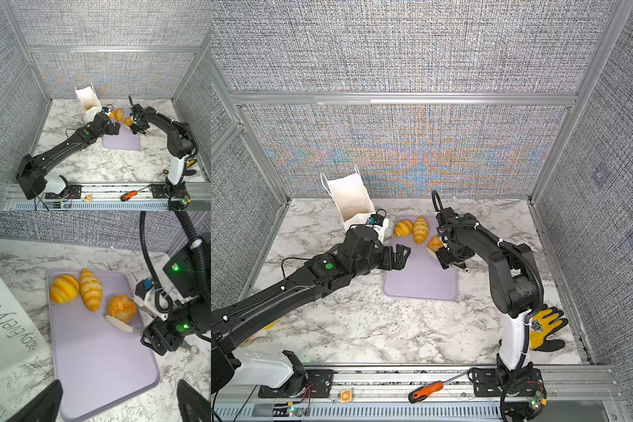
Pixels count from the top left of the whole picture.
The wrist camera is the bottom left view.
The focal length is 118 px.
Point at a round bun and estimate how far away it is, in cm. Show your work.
Location: (122, 308)
Edges: (110, 301), (135, 314)
Apparent size = √((135 − 110)² + (314 − 301)²) = 28 px
Physical size ≈ 8.5 cm
Distance from the camera = focal length × physical size ÷ apparent size = 118 × 8.5 ÷ 28 = 35.8 cm
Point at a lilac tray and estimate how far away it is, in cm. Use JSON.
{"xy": [99, 357], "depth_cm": 30.9}
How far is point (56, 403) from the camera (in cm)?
8.7
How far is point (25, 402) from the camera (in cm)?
23.0
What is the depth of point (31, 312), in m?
0.296
